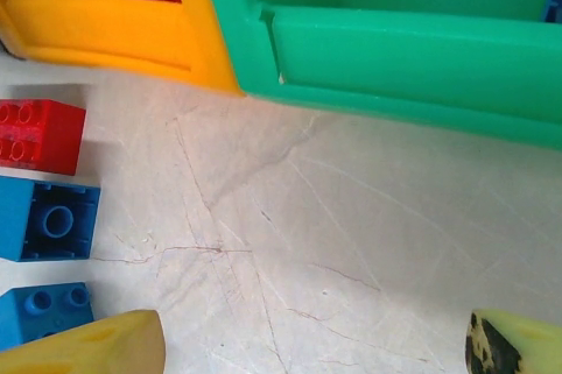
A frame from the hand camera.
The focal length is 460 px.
Question: To get to the red brick at (20, 135), must the green bin at (452, 55) move right or left in the picture?
Answer: left

Question: Toward the red brick at (20, 135): does the green bin at (452, 55) go closer to the camera or farther from the camera?
Answer: farther

Question: If the gripper has to get away from the green bin at (452, 55), which way should it move vertically in the image, down or up?
Answer: down

